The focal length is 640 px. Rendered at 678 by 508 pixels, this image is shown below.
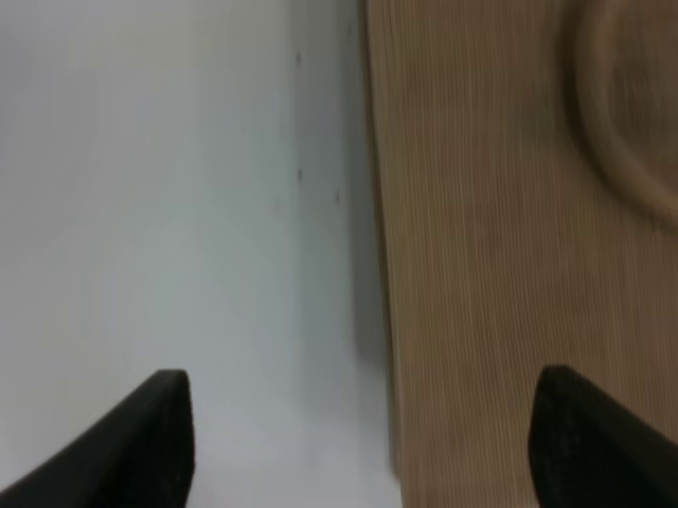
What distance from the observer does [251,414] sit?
1.222 ft

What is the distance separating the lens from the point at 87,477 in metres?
0.084

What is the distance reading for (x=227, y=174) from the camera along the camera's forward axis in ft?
1.167

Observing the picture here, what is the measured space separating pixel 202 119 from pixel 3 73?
0.108 metres

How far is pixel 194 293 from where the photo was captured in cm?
36.8

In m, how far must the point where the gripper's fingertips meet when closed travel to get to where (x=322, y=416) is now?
0.257

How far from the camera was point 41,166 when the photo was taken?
0.353 metres

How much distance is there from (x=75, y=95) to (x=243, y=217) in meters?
0.109

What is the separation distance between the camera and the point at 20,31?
34.6 cm

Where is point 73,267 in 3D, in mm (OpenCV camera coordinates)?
(-153, 5, 365)

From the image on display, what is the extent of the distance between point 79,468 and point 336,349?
0.939ft

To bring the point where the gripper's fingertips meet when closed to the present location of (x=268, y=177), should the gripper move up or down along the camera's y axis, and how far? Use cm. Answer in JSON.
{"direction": "up", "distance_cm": 7.5}

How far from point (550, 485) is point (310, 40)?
0.926ft

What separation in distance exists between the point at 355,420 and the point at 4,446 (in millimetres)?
201

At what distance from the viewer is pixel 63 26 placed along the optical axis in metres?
0.346

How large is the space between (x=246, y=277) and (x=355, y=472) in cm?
13.0

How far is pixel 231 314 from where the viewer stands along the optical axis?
36.9cm

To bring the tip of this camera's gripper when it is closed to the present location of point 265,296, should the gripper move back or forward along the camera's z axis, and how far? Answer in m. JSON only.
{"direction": "forward", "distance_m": 0.244}

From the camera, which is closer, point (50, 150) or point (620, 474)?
point (620, 474)

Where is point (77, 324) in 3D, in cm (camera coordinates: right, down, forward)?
(-15.2, 3.8, 36.8)

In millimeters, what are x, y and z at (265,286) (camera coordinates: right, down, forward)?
(-46, 16, 368)

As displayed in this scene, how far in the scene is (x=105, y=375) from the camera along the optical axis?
37.0cm

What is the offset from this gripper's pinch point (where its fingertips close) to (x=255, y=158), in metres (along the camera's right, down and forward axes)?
(-0.052, -0.085, 0.230)

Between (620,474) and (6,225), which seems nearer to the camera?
(620,474)
